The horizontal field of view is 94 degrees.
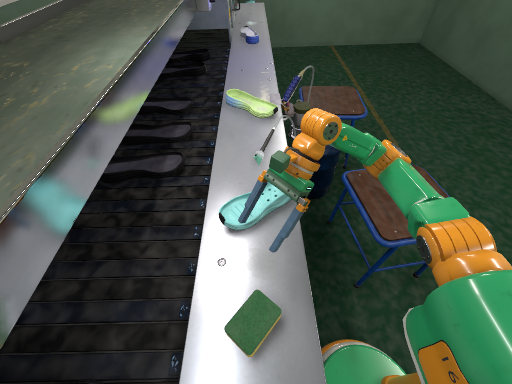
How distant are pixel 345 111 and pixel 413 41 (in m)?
3.19

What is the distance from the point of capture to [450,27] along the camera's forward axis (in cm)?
299.0

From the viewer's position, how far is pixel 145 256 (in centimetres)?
58.8

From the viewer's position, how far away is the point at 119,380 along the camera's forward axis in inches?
17.03

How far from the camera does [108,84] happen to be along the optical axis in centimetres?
44.8

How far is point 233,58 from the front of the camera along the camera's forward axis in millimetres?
1346

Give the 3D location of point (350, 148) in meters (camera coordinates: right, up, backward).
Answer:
(0.175, 0.081, -0.444)

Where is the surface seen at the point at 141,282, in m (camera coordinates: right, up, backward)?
(-0.260, -0.206, -0.546)

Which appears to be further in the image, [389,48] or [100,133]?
[389,48]

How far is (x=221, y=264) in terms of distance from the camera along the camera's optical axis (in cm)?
54.1

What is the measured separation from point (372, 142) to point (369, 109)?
2.23m

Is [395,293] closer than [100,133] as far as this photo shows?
No

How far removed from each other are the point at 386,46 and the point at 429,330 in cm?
426.5

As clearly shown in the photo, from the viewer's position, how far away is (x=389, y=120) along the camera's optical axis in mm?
2244

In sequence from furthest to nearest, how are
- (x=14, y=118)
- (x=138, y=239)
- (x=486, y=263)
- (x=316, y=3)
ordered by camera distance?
1. (x=316, y=3)
2. (x=138, y=239)
3. (x=14, y=118)
4. (x=486, y=263)

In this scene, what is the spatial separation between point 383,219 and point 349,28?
3.54 m

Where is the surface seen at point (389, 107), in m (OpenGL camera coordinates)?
(1.331, 0.842, -2.394)

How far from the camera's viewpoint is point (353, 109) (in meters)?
1.54

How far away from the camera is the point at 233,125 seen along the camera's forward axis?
90.7cm

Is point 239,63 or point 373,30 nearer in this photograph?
point 239,63

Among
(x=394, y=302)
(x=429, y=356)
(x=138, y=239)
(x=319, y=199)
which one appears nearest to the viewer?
(x=429, y=356)

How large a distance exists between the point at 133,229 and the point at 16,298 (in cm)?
38.6

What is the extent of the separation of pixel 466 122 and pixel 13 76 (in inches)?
117.47
